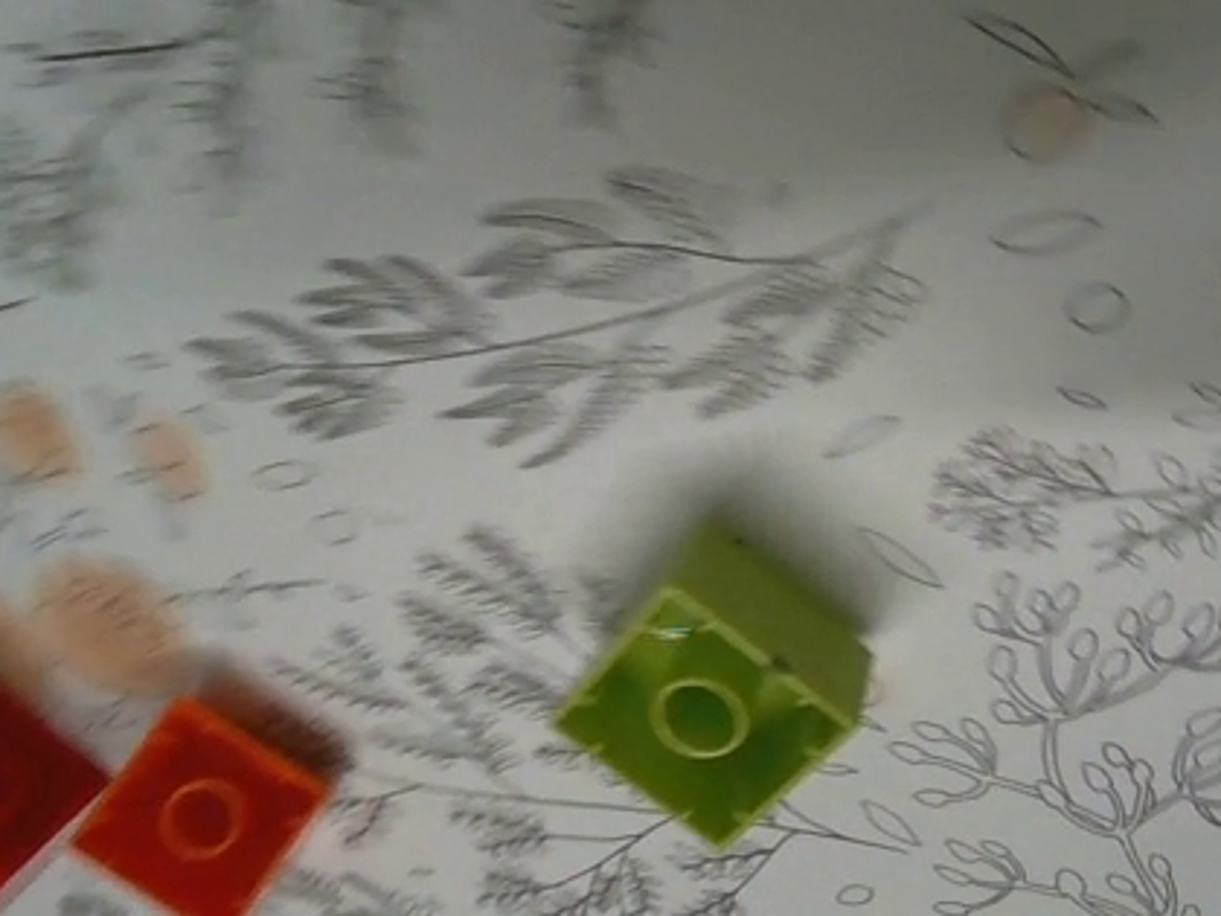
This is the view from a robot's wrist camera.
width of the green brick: 31 mm
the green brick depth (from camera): 152 mm
